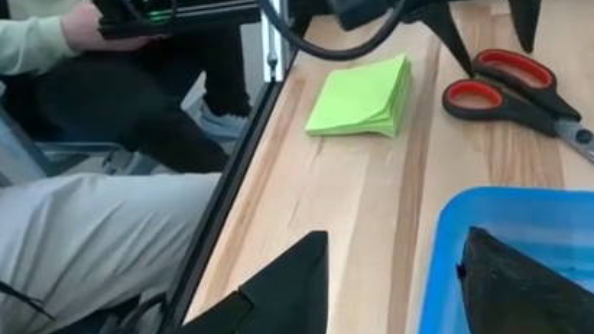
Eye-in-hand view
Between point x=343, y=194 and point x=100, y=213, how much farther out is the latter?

42.7 cm

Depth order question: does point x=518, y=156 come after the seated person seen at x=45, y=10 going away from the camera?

no

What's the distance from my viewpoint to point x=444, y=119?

35.1 cm

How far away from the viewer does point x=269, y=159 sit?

38.4 cm

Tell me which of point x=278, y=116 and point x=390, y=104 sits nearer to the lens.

point x=390, y=104

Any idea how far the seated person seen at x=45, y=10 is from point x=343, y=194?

102.6 cm

